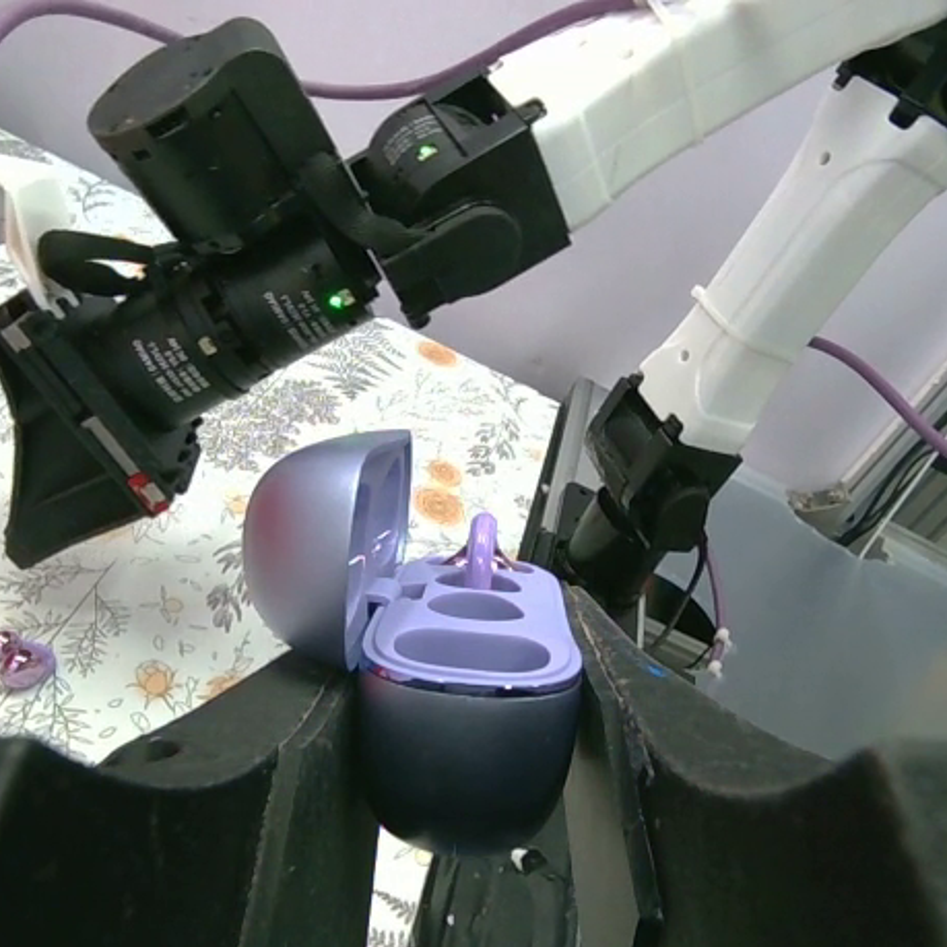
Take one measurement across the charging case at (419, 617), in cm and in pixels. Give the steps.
True size: about 5.2 cm
Opposite edges: (319, 445), (541, 826)
Size in the image = sqrt((541 - 319)^2 + (826 - 445)^2) = 441 px
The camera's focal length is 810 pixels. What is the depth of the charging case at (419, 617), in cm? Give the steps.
Distance from the camera = focal length * true size / size in the image = 810 * 5.2 / 441 = 9.6 cm
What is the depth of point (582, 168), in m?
0.314
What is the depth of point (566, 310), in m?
0.773
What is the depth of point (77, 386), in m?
0.310
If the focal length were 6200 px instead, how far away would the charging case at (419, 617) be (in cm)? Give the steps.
Distance from the camera = focal length * true size / size in the image = 6200 * 5.2 / 441 = 73.1 cm
